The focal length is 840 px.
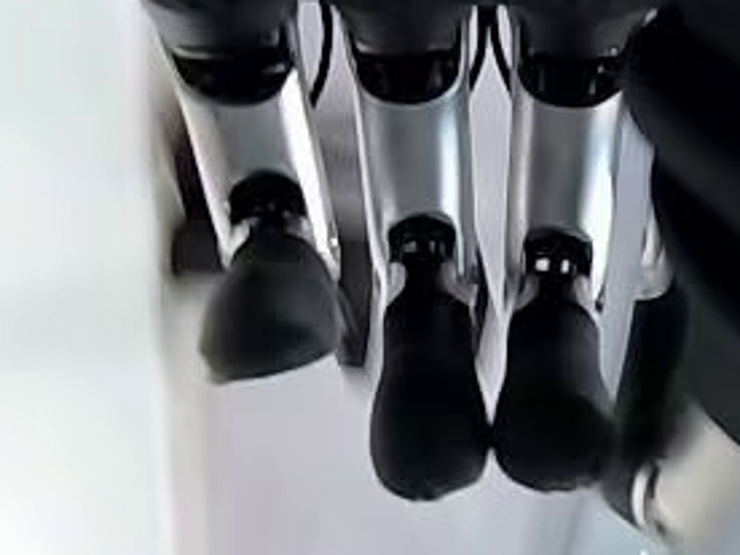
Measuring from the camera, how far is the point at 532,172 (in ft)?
0.420

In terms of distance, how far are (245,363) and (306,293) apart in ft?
0.048

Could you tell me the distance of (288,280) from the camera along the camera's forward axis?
138 millimetres

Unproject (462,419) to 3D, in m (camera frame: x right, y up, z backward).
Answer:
(0.013, -0.021, -0.120)

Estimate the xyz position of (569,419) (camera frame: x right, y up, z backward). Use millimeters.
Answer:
(27, -20, -111)

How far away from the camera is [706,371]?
7.7cm

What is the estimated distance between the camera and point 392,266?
0.465 ft

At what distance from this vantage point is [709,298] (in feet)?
0.230

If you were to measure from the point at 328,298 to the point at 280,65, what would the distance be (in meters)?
0.038

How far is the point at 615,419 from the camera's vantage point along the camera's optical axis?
10.9 cm

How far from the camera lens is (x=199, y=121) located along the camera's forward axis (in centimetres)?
13.3

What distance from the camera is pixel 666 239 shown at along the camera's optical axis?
0.074m

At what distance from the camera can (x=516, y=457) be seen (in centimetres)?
11.5

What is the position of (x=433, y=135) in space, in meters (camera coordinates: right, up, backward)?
(0.010, 0.022, -0.134)
